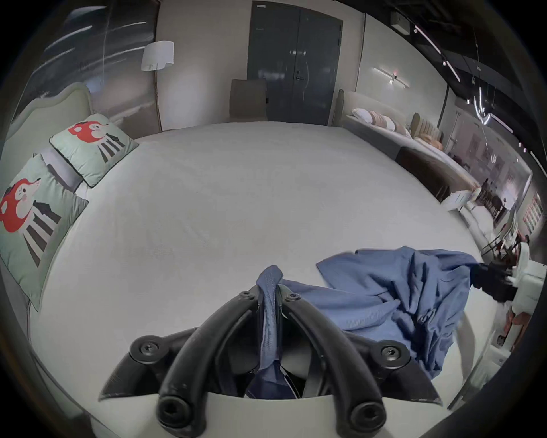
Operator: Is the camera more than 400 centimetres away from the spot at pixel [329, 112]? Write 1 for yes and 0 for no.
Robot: 0
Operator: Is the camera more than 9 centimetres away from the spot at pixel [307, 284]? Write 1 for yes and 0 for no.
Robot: 1
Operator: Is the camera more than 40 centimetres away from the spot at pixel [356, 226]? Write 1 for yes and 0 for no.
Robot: 0
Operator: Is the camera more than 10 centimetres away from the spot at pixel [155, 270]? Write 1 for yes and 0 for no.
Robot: 1
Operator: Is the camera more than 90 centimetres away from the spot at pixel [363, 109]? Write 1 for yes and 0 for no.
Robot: 1
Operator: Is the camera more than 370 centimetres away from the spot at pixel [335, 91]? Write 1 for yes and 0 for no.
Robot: 0
